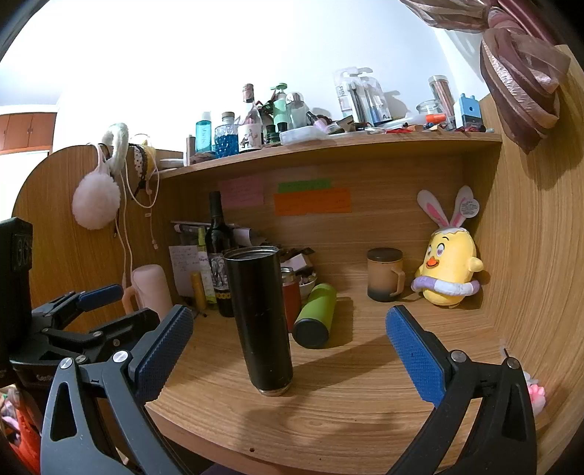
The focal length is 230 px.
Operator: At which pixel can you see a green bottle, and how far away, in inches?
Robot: column 317, row 316, 14.8 in
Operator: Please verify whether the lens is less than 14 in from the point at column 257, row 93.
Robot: No.
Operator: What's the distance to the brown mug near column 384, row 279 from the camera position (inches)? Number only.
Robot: 19.3
